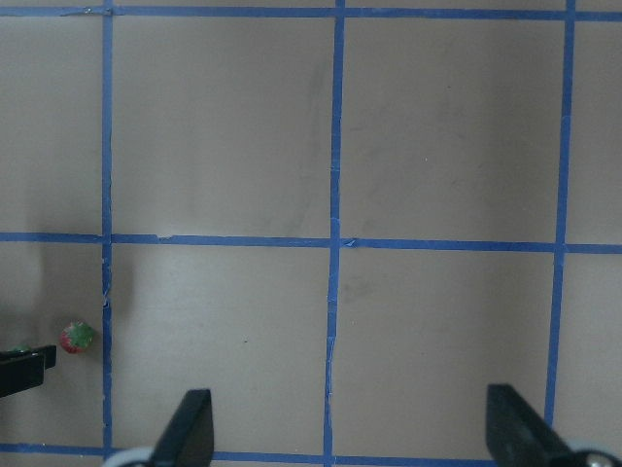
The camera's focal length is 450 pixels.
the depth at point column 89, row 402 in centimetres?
49 cm

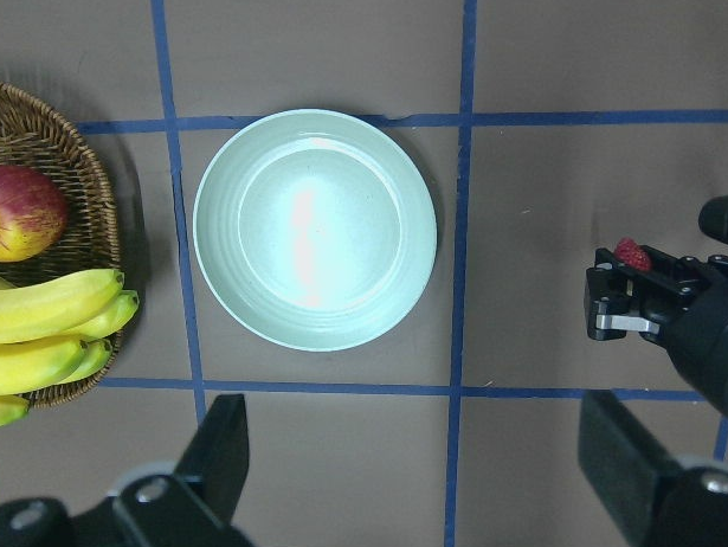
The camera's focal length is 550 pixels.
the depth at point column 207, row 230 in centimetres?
46 cm

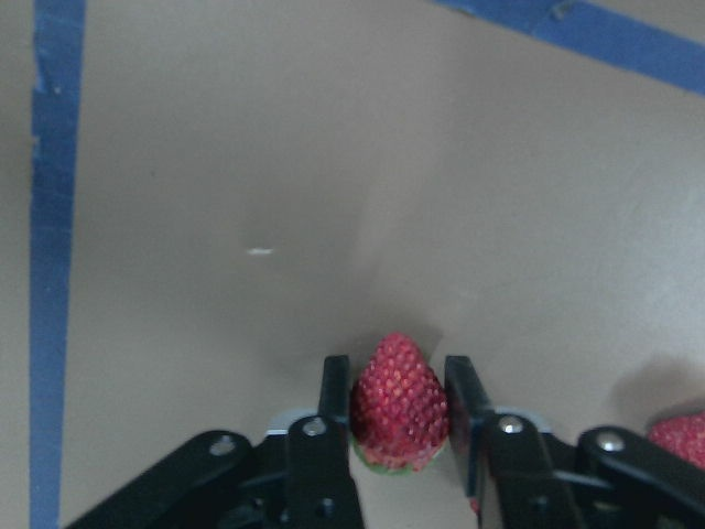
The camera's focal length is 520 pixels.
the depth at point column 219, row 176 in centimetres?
12 cm

